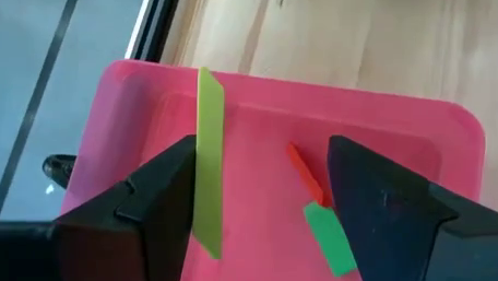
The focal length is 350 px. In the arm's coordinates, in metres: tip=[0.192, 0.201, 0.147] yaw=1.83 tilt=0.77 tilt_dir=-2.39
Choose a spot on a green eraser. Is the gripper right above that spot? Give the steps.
Green eraser: at (330, 236)
Going straight down, the gripper lands at: (347, 182)
Offset right in the picture ≈ -0.014 m
Offset up in the picture ≈ -0.036 m
Picture right, in the arm's axes = (cos(yaw), sin(yaw)) = (cos(1.83), sin(1.83)) = (-0.256, 0.967)
Picture up, in the arm's axes = (-sin(yaw), cos(yaw)) = (-0.967, -0.256)
Move = offset right * picture right + offset up * picture up = -0.014 * (-0.256, 0.967) + (-0.036) * (-0.967, -0.256) = (0.038, -0.004) m
New position = tip + move = (0.192, 0.201) + (0.038, -0.004) = (0.230, 0.197) m
Distance to move = sqrt(0.038^2 + (-0.004)^2) = 0.038 m
Lined up (within 0.02 m)? 0.038 >= 0.02, so no
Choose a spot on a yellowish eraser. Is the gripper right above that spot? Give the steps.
Yellowish eraser: at (210, 164)
Going straight down, the gripper lands at: (347, 182)
Offset right in the picture ≈ -0.010 m
Offset up in the picture ≈ -0.004 m
Picture right, in the arm's axes = (cos(yaw), sin(yaw)) = (cos(1.83), sin(1.83)) = (-0.256, 0.967)
Picture up, in the arm's axes = (-sin(yaw), cos(yaw)) = (-0.967, -0.256)
Move = offset right * picture right + offset up * picture up = -0.010 * (-0.256, 0.967) + (-0.004) * (-0.967, -0.256) = (0.006, -0.009) m
New position = tip + move = (0.192, 0.201) + (0.006, -0.009) = (0.198, 0.192) m
Distance to move = sqrt(0.006^2 + (-0.009)^2) = 0.011 m
Lined up (within 0.02 m)? 0.011 < 0.02, so yes
